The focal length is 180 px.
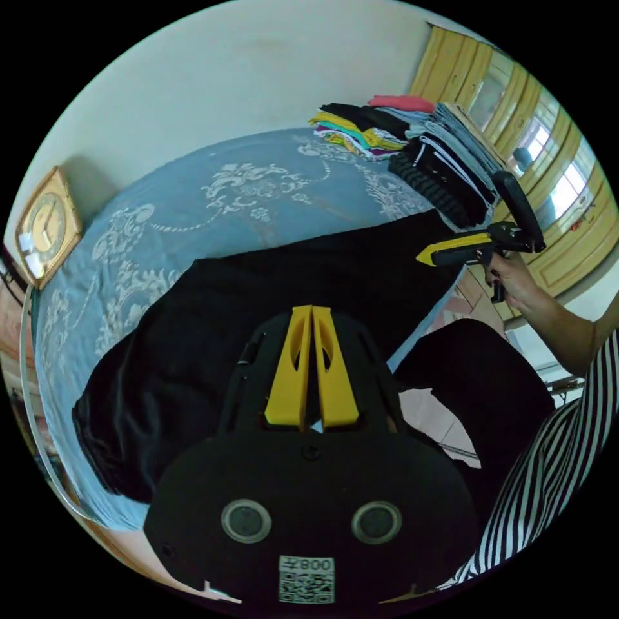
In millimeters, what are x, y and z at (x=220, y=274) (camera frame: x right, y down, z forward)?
(-191, -83, 338)

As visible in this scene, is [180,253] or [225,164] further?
[225,164]

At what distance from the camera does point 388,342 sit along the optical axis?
1.069 feet

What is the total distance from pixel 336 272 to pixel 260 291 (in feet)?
0.521

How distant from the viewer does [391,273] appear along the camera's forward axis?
380 mm

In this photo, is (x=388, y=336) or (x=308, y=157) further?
(x=308, y=157)

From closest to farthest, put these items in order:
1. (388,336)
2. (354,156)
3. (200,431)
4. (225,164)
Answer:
(200,431), (388,336), (225,164), (354,156)

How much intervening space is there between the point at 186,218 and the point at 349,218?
48.4 cm

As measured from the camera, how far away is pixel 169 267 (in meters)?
0.352

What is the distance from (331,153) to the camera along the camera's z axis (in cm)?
66.9

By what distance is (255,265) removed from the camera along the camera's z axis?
35.5 centimetres

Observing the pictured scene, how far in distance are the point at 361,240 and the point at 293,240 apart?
16.4 centimetres

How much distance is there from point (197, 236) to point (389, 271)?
0.491 meters

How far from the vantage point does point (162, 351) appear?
26.5cm

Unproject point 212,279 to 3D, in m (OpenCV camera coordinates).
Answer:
(-0.205, -0.072, 0.331)

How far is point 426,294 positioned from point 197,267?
518 millimetres

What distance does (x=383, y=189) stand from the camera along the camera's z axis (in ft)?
1.921

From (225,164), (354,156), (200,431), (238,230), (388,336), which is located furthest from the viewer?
(354,156)

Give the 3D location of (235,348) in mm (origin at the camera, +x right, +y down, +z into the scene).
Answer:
(-134, 57, 292)

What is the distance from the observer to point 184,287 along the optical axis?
12.44 inches

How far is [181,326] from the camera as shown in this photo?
290mm

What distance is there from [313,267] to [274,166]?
541mm

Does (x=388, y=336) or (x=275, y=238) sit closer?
(x=388, y=336)
